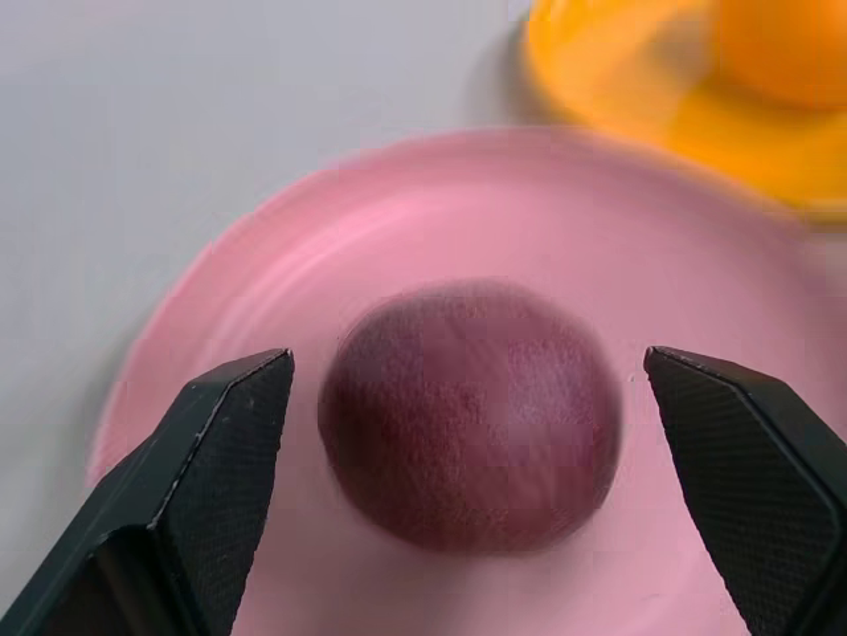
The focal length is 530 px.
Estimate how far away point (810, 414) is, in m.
0.07
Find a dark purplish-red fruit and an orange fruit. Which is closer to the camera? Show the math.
Dark purplish-red fruit: at (473, 415), depth ≈ 9.2 cm
Orange fruit: at (793, 45), depth ≈ 17.8 cm
Compare the depths: 9.2 < 17.8
Answer: dark purplish-red fruit
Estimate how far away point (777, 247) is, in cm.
16.2
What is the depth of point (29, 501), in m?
0.15
